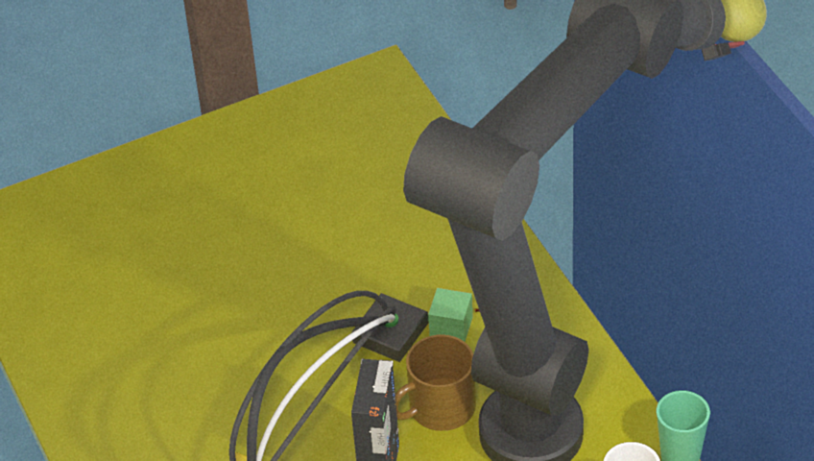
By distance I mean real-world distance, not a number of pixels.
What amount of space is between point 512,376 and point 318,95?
75.5cm

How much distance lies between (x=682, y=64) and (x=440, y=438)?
708 mm

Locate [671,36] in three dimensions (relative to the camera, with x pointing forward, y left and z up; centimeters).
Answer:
(292.4, -32.9, 24.2)

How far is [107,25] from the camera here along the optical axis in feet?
16.475

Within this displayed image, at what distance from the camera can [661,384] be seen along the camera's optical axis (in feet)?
12.880

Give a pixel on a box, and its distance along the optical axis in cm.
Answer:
(375, 413), 284.3 cm

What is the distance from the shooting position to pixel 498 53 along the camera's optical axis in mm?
4903

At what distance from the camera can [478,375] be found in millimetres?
2903

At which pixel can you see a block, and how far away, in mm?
(450, 313), 3108 mm

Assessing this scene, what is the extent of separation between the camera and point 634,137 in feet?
11.952

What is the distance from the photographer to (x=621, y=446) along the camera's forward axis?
112.62 inches

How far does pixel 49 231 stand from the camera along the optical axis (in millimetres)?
3310

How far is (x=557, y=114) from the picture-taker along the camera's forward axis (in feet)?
8.669

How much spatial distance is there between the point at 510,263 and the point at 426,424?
18.31 inches

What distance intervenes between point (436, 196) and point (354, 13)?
2546 mm

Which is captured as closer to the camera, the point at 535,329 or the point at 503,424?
the point at 535,329

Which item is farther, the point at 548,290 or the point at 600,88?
the point at 548,290

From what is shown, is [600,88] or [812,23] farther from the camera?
[812,23]

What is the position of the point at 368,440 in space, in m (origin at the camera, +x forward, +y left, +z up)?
(2.883, 0.048, -0.257)
